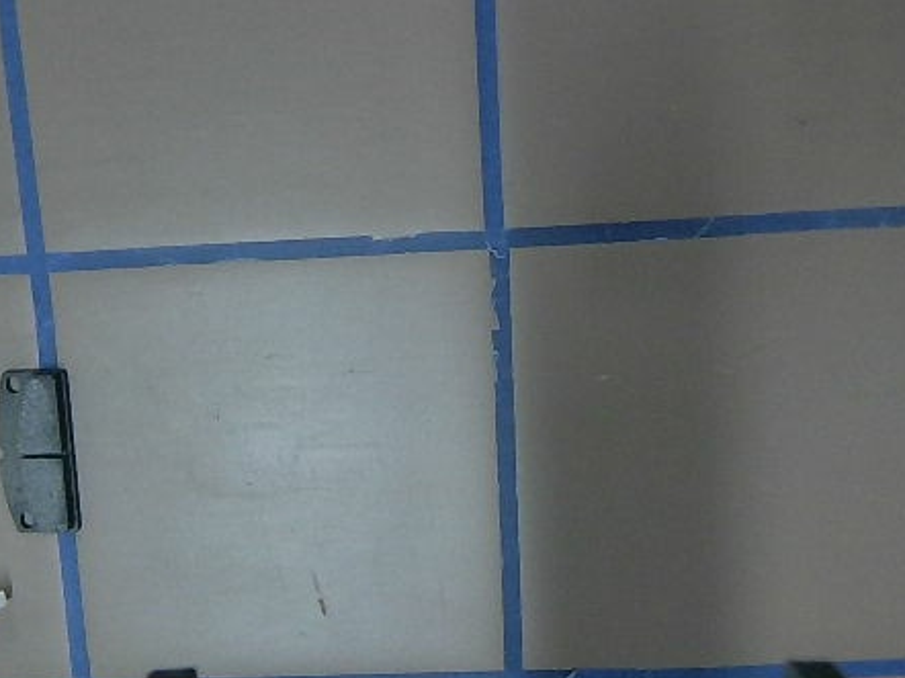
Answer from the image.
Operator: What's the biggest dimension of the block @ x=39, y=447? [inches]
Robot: 3.5 inches
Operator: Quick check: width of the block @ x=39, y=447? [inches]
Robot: 1.6 inches
